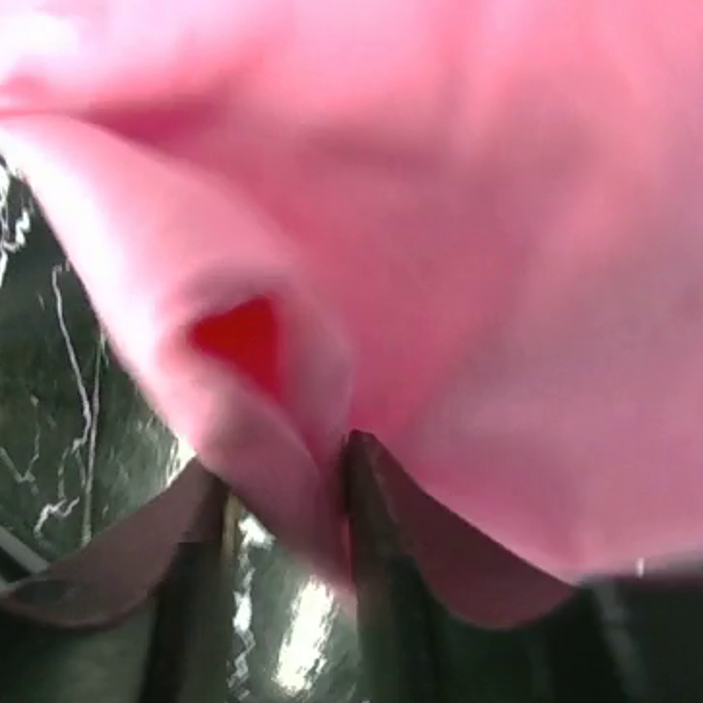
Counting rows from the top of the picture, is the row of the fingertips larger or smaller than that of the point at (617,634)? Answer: smaller
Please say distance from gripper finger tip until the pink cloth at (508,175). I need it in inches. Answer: 2.8 in
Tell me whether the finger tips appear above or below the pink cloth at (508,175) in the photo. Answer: below
